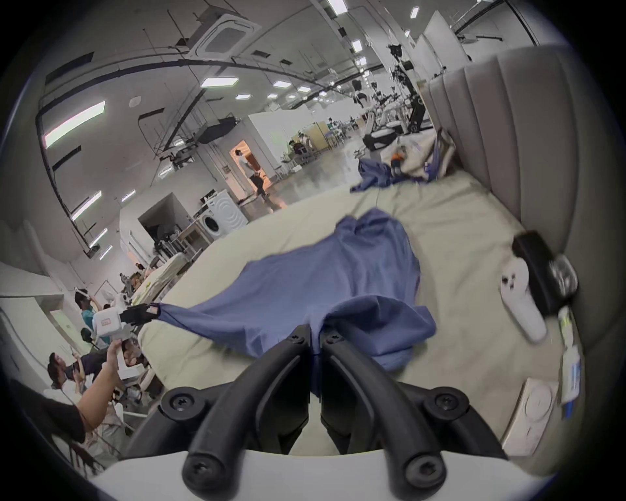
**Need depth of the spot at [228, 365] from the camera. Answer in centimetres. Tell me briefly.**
The spot at [228, 365] lies at roughly 36 centimetres from the camera.

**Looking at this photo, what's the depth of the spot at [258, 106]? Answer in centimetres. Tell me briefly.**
From where the picture was taken, the spot at [258, 106] is about 605 centimetres away.

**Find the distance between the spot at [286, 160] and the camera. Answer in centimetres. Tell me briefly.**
The estimated depth of the spot at [286, 160] from the camera is 650 centimetres.

